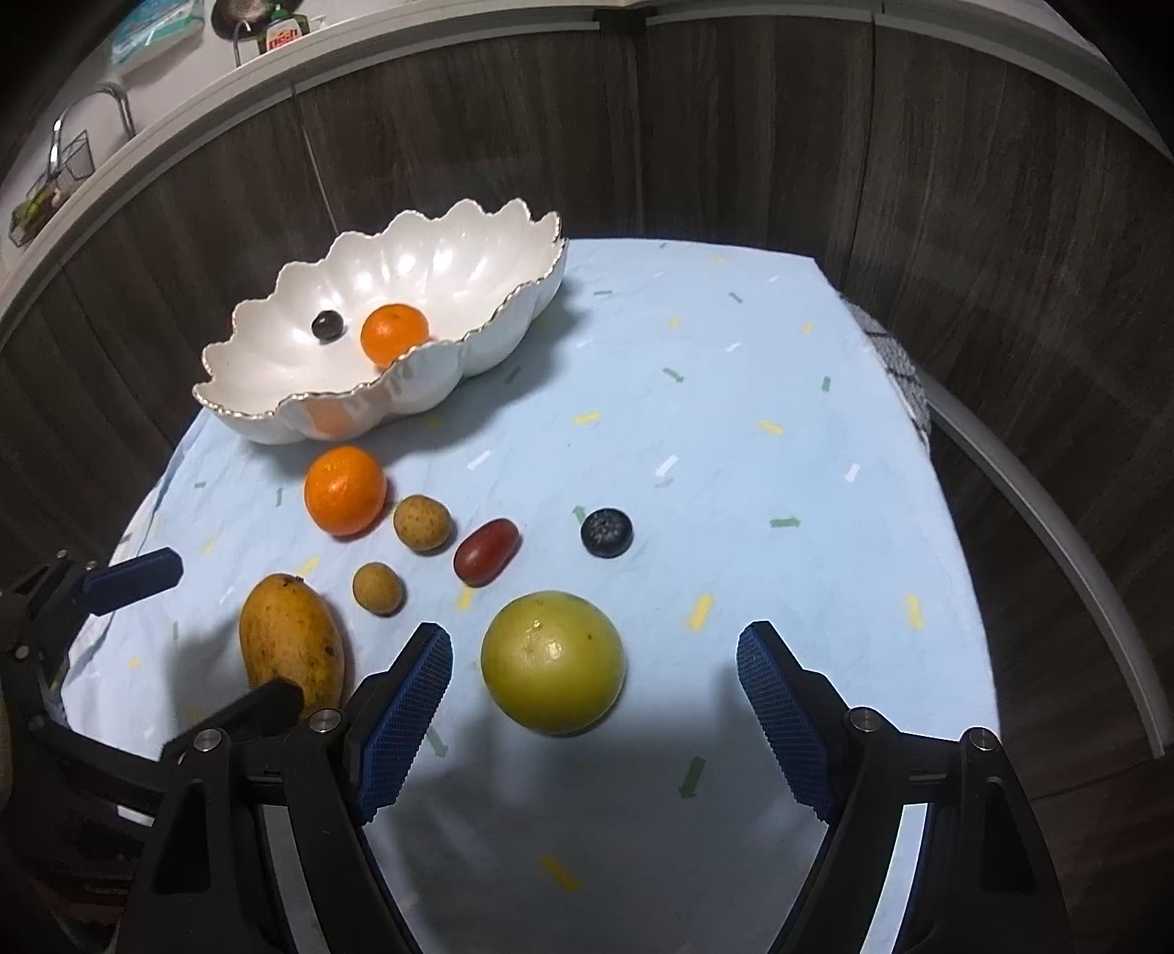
To fit around the yellow-green round fruit, the fingers should spread forty-six millimetres.
The camera depth at the yellow-green round fruit is one hundred twenty-four millimetres.
